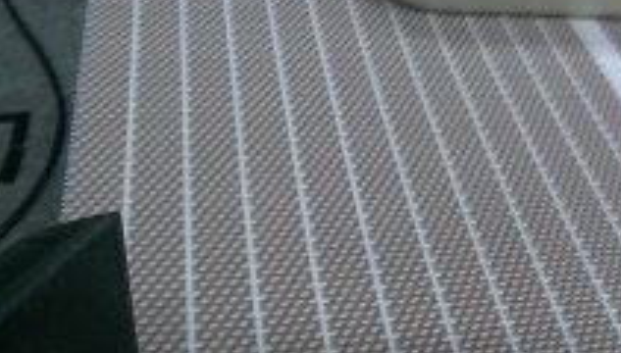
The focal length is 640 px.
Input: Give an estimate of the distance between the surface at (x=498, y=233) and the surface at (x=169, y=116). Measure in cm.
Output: 8.6 cm
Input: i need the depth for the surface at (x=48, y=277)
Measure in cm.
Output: 7.3 cm
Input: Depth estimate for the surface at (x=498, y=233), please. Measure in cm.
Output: 14.7 cm
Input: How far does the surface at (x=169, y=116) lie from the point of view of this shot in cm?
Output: 16.4 cm
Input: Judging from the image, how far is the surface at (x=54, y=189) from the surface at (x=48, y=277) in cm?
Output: 91.4 cm
